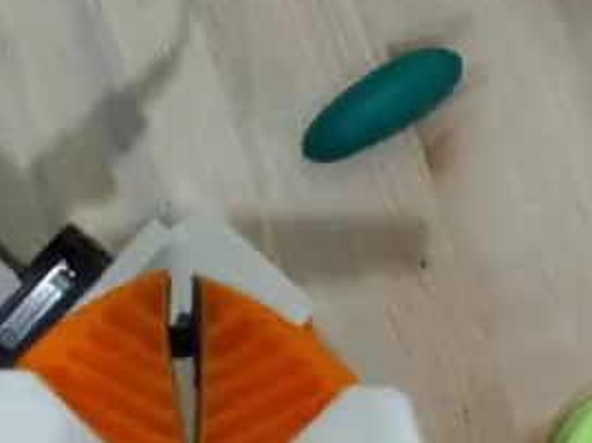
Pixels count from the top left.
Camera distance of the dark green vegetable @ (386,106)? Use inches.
16.0

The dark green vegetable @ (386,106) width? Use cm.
3.5

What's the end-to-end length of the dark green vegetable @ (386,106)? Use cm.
9.2

